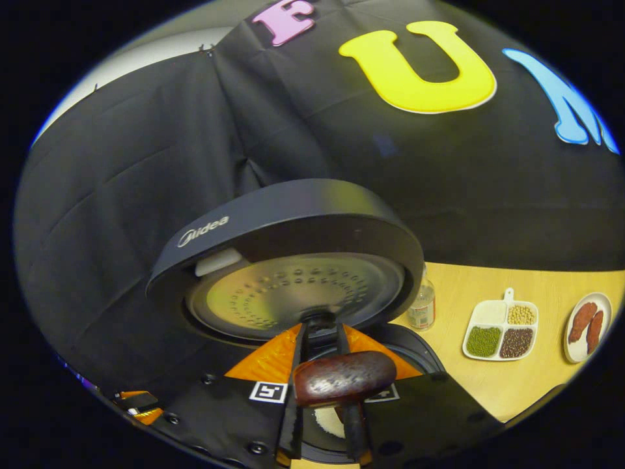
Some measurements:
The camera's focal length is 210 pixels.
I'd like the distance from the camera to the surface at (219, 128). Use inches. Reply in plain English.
The depth of the surface at (219, 128) is 25.7 inches.
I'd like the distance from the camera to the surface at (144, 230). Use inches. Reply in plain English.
The depth of the surface at (144, 230) is 26.7 inches.
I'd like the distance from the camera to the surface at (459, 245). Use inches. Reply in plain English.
The depth of the surface at (459, 245) is 16.4 inches.
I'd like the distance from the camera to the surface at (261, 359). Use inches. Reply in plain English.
The depth of the surface at (261, 359) is 3.6 inches.
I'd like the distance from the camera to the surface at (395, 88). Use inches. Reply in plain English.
The depth of the surface at (395, 88) is 11.4 inches.
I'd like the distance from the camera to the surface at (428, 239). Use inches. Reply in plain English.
The depth of the surface at (428, 239) is 18.5 inches.
